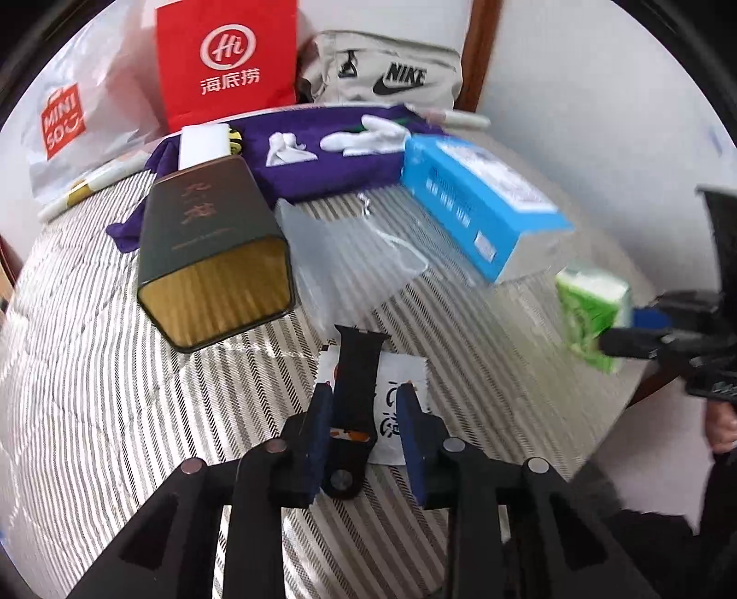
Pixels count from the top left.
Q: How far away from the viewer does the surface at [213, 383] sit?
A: 14.0cm
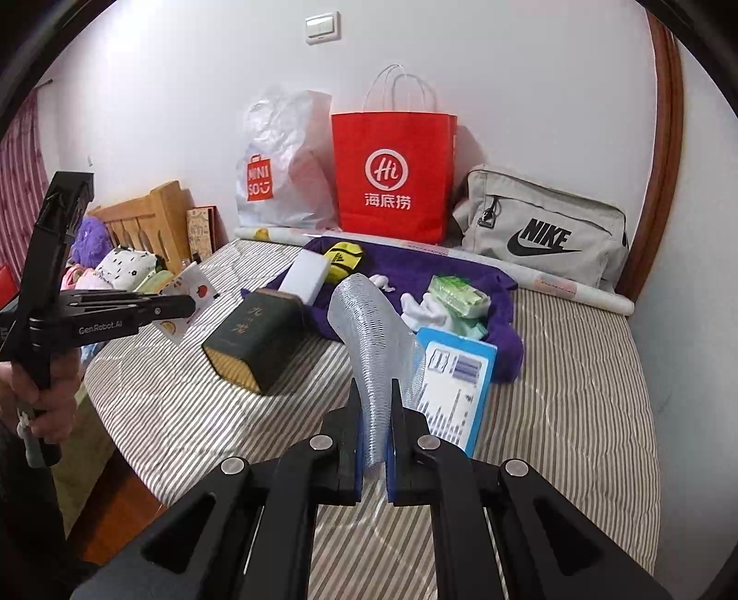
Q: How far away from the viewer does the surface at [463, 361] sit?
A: 26.7cm
